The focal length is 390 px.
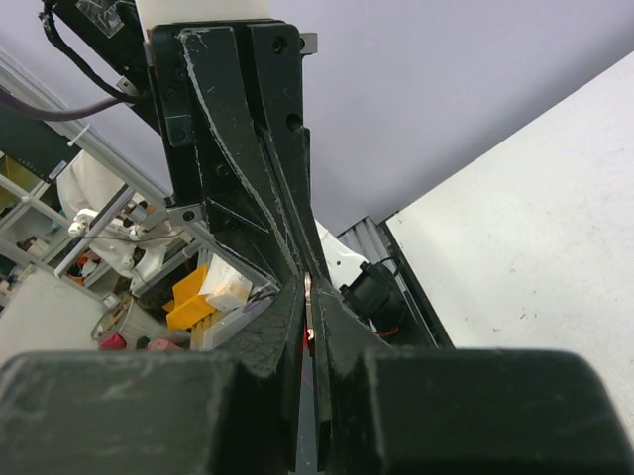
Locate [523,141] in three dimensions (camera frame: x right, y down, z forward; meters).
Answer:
(0.418, -0.191, 0.775)

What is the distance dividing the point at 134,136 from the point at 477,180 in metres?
0.667

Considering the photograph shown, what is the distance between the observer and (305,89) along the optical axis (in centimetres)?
72.7

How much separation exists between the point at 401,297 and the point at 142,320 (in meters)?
2.526

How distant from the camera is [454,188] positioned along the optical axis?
2.667 feet

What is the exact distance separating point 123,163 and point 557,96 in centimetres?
89.0

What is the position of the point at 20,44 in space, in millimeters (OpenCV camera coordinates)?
(-462, -302, 606)

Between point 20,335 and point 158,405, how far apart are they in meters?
2.857

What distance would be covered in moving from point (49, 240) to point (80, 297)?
448mm

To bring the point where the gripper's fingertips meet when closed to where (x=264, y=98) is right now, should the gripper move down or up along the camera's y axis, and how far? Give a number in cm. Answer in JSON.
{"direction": "up", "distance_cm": 7.8}

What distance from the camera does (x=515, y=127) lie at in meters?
0.850

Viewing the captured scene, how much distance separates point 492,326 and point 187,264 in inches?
46.18

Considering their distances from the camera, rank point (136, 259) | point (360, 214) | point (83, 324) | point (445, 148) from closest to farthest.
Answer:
1. point (445, 148)
2. point (360, 214)
3. point (136, 259)
4. point (83, 324)

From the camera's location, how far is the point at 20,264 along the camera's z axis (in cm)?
262.7

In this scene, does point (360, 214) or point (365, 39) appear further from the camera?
point (360, 214)

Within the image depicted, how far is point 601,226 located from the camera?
570mm

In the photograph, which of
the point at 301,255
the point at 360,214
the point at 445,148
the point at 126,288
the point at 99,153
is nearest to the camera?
the point at 301,255

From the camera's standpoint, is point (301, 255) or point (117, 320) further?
point (117, 320)

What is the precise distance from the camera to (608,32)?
2.497ft

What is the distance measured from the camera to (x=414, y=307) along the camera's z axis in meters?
0.693

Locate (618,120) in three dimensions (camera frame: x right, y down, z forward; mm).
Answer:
(526, -201, 668)

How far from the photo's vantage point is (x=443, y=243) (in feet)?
2.430

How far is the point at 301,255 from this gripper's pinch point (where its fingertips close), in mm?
16

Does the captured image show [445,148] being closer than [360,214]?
Yes

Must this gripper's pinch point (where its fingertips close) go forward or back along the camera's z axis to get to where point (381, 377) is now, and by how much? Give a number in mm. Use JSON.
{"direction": "back", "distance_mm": 115}

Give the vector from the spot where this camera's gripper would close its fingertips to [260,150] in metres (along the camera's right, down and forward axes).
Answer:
(-0.020, -0.055, 0.016)

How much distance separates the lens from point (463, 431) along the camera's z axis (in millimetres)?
30
